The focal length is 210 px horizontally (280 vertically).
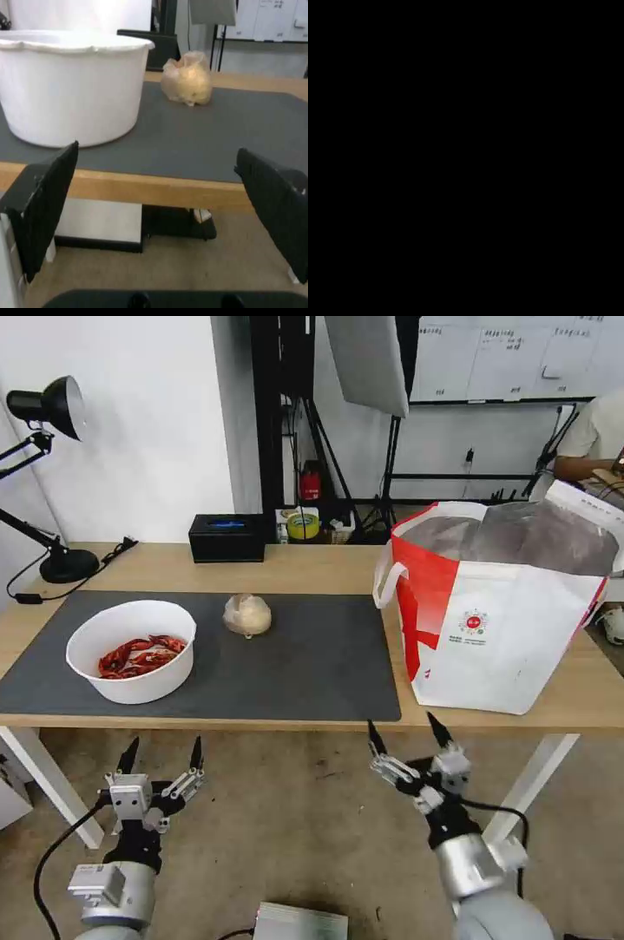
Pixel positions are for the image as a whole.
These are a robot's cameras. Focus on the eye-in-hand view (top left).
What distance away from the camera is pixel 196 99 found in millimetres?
436

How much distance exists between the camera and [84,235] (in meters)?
1.17

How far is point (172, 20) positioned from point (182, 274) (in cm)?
95.5

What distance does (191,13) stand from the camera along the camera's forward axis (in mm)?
2014

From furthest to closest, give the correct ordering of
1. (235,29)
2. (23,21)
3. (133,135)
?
(235,29), (23,21), (133,135)

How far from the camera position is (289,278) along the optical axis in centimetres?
119.1

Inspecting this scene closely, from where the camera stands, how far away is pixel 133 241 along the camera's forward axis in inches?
46.65

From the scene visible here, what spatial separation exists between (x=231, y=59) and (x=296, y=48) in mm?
906

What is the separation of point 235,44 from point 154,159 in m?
3.17

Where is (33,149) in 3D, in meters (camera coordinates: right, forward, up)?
(-0.154, 0.257, 0.004)

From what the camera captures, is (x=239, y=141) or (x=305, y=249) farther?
(x=239, y=141)

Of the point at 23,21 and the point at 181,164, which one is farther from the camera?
the point at 23,21

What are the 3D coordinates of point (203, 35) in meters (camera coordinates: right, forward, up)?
(0.673, 2.882, 1.210)

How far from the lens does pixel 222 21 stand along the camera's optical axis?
179.8 cm

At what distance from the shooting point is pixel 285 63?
3110 millimetres

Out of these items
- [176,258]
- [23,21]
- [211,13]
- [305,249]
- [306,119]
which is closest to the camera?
[305,249]

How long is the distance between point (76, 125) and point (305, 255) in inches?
9.20

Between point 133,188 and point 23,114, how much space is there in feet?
0.49

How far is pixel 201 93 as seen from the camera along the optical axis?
16.97 inches

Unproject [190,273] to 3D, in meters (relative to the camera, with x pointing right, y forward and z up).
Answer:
(0.197, 1.144, -0.485)

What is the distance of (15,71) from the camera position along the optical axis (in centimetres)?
21.5

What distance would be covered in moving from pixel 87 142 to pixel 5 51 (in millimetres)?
115

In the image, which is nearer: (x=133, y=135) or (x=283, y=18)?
(x=133, y=135)
